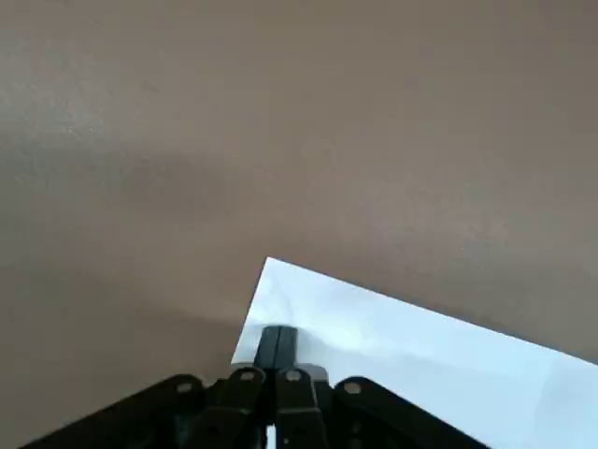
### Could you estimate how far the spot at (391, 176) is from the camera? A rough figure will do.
159 mm.

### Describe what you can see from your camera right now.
I see a plain brownish surface with soft shadows across it. A flat white sheet with a straight-edged corner lies at the lower right, and my dark gripper reaches in from the bottom edge, over part of the sheet.

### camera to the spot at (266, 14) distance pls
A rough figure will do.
150 mm.

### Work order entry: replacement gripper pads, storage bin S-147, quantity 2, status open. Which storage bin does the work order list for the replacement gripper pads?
The work order lists storage bin S-147.

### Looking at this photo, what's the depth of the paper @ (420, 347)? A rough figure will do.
161 mm.

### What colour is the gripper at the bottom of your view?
The gripper is black.

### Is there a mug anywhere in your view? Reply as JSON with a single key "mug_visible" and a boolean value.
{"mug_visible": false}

